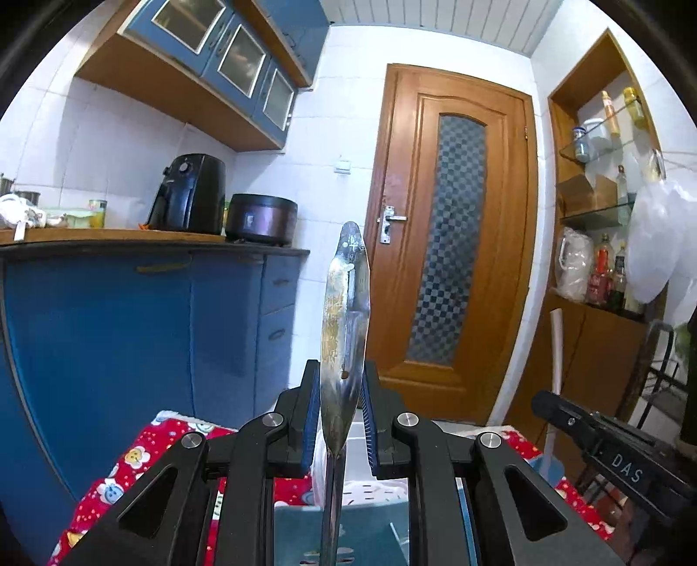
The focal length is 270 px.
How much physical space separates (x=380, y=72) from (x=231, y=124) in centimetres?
88.1

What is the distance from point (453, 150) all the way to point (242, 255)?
109.6cm

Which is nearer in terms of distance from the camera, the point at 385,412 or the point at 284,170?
the point at 385,412

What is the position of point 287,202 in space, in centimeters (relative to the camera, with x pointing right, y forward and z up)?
(-23.5, 106.5, 40.2)

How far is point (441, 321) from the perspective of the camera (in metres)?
1.24

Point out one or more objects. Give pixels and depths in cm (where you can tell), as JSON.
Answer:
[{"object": "wooden door", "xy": [453, 235], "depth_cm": 117.7}, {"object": "teal utensil bin", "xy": [379, 536]}, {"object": "worn metal spoon", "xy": [345, 305], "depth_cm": 10.9}, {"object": "cooker", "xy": [262, 218], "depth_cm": 102.8}, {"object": "air fryer", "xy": [190, 196], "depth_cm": 70.1}]

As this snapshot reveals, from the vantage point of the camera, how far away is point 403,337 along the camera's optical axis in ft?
4.18

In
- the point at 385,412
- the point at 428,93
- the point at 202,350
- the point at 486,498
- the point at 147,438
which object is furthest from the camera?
the point at 428,93

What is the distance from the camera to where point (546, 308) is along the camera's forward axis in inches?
38.57

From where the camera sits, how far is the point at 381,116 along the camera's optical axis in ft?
3.73

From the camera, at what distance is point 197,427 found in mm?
284

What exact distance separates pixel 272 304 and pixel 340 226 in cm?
50.6

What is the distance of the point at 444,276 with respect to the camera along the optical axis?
1.21 metres

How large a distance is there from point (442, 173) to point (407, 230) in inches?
13.77

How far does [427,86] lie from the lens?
1.06 meters

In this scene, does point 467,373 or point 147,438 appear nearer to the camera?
point 147,438

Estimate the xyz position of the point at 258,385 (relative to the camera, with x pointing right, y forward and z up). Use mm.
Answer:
(-358, 1059, -368)

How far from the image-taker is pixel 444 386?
1.27 metres
